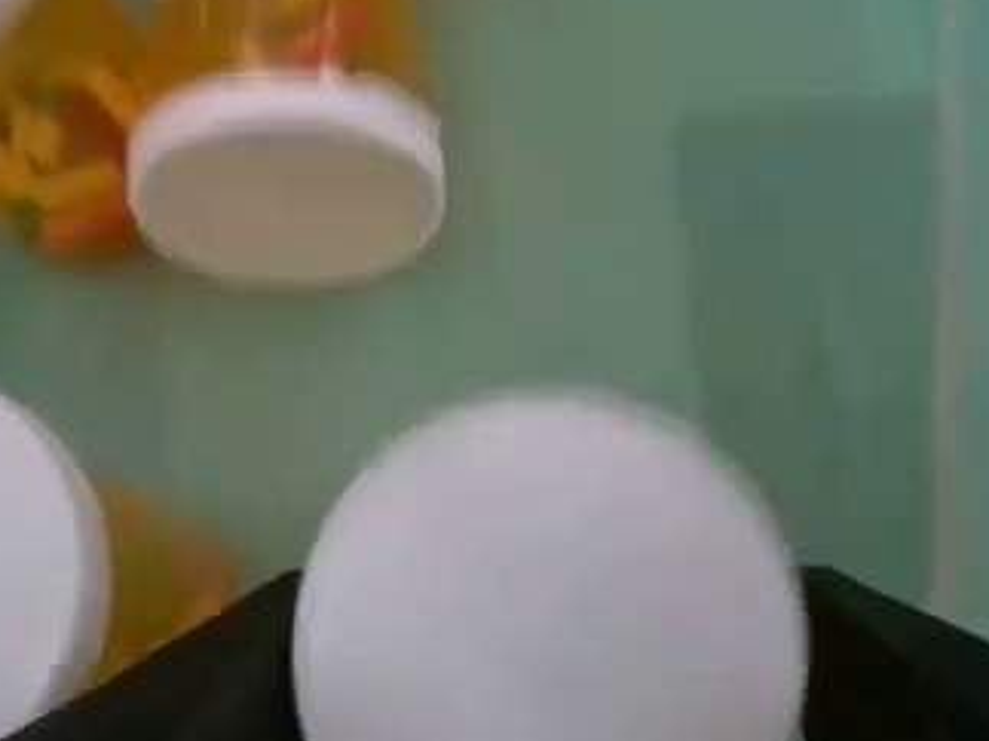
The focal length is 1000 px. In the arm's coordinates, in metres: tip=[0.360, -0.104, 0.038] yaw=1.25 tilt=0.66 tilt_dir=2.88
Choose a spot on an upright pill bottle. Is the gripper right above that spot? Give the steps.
Upright pill bottle: at (552, 644)
Where the gripper would land: (564, 615)
Offset right in the picture: about -0.002 m
Offset up in the picture: about -0.006 m
Picture right, in the arm's axes = (cos(yaw), sin(yaw)) = (cos(1.25), sin(1.25)) = (0.315, 0.949)
Picture up, in the arm's axes = (-sin(yaw), cos(yaw)) = (-0.949, 0.315)
Move = offset right * picture right + offset up * picture up = -0.002 * (0.315, 0.949) + (-0.006) * (-0.949, 0.315) = (0.005, -0.004) m
Target = tip + move = (0.360, -0.104) + (0.005, -0.004) = (0.365, -0.108) m
Distance to move = sqrt(0.005^2 + (-0.004)^2) = 0.006 m
Lined up (within 0.02 m)? 0.006 < 0.02, so yes
